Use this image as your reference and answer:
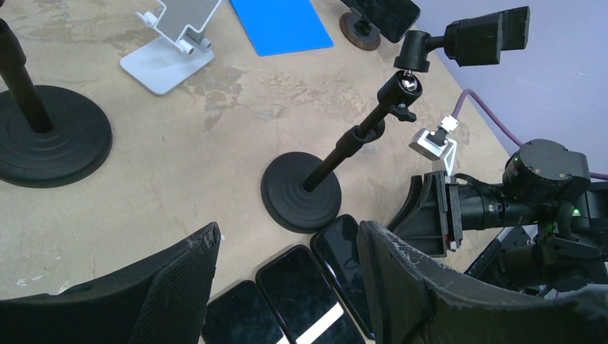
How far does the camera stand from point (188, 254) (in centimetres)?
11.1

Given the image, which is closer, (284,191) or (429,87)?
(284,191)

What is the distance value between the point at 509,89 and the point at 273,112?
54.9cm

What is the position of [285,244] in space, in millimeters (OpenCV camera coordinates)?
(-23, 89, 389)

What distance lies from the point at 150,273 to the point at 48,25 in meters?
0.437

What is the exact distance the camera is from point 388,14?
55.1 centimetres

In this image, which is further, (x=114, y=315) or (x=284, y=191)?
(x=284, y=191)

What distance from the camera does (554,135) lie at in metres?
0.646

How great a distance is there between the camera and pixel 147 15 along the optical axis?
1.213 feet

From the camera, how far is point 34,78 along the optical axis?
348 millimetres

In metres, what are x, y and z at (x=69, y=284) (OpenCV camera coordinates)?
(-0.214, 0.103, 0.290)

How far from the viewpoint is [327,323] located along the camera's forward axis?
0.360 metres

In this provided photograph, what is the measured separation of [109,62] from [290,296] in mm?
356

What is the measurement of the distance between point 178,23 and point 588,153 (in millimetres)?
767

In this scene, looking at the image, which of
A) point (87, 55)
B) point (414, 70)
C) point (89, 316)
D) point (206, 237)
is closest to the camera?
point (89, 316)

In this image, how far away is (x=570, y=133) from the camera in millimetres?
624

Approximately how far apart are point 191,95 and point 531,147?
40.9 centimetres

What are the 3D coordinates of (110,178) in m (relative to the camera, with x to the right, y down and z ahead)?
(-0.206, 0.007, 0.338)

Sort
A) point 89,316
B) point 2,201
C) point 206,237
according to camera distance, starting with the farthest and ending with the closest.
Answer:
point 2,201 > point 206,237 > point 89,316

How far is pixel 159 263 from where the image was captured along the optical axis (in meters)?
0.096

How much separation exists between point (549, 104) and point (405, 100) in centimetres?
57.8

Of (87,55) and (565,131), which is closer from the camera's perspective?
(87,55)

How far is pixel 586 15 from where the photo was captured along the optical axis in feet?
1.787
